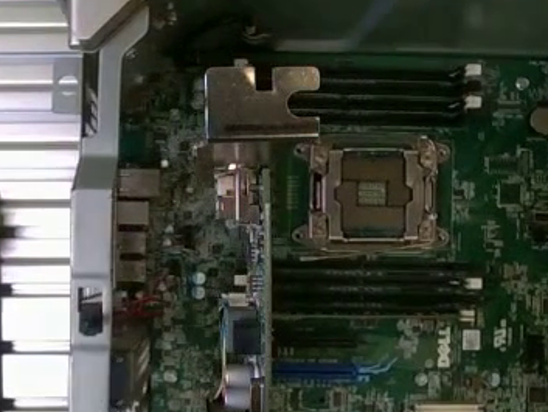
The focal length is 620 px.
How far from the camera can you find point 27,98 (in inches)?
16.21

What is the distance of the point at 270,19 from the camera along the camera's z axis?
1.205ft

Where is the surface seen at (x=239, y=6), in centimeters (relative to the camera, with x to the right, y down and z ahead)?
(-1.9, -10.6, 34.0)

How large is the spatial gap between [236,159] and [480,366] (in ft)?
1.03

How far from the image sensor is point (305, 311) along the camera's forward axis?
1.305ft

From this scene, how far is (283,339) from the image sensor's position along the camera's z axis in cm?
39.5

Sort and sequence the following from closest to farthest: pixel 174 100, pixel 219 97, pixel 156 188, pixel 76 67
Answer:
pixel 219 97 < pixel 76 67 < pixel 156 188 < pixel 174 100

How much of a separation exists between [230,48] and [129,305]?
0.574ft

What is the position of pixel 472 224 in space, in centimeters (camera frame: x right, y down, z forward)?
(12.8, 1.3, 42.0)

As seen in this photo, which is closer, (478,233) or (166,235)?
(166,235)

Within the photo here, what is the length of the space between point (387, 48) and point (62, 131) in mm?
220

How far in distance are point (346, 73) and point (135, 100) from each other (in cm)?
13.8

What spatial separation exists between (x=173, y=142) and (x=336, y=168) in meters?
0.11

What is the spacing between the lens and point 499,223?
0.42 m

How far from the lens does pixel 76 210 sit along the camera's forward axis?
0.794ft

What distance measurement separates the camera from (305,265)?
401 millimetres

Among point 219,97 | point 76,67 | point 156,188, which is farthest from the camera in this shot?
point 156,188

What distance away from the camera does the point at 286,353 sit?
0.40 metres

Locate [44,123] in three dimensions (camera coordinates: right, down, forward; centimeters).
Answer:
(-15.7, -5.7, 41.1)

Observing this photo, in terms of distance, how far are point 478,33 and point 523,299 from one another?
17.1 centimetres

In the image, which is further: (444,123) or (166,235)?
(444,123)

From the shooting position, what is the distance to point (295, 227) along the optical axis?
15.87 inches

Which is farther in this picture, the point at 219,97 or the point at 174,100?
the point at 174,100
